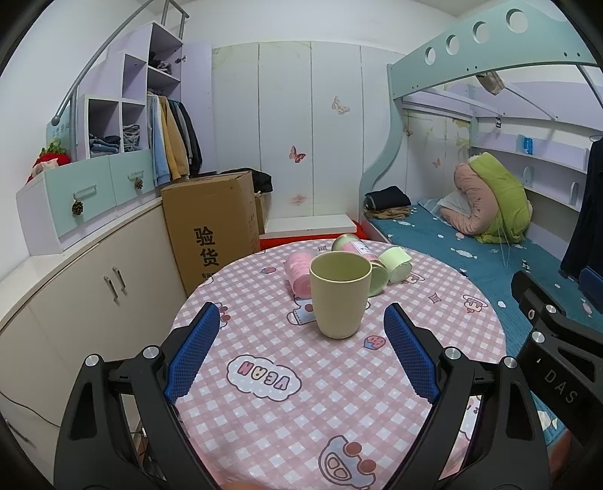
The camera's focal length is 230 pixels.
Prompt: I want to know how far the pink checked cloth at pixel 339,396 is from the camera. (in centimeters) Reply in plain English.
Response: In camera coordinates, the pink checked cloth at pixel 339,396 has a depth of 21.7 centimeters.

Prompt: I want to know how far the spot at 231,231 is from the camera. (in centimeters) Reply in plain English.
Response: In camera coordinates, the spot at 231,231 has a depth of 111.3 centimeters.

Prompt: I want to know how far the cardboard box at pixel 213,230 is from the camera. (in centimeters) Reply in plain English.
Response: In camera coordinates, the cardboard box at pixel 213,230 has a depth of 110.0 centimeters.

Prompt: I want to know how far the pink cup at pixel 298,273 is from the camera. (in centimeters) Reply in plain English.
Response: In camera coordinates, the pink cup at pixel 298,273 has a depth of 37.7 centimeters.

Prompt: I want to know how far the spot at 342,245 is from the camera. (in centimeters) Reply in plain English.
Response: In camera coordinates, the spot at 342,245 has a depth of 44.5 centimeters.

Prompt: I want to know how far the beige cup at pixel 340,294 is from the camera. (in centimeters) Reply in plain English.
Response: In camera coordinates, the beige cup at pixel 340,294 has a depth of 25.8 centimeters.

